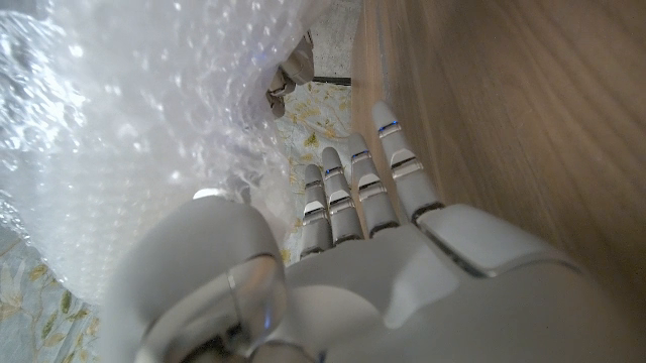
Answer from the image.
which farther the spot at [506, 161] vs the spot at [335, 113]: The spot at [335, 113]
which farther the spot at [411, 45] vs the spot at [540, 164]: The spot at [411, 45]
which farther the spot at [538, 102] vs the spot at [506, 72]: The spot at [506, 72]
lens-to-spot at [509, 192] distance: 14 centimeters
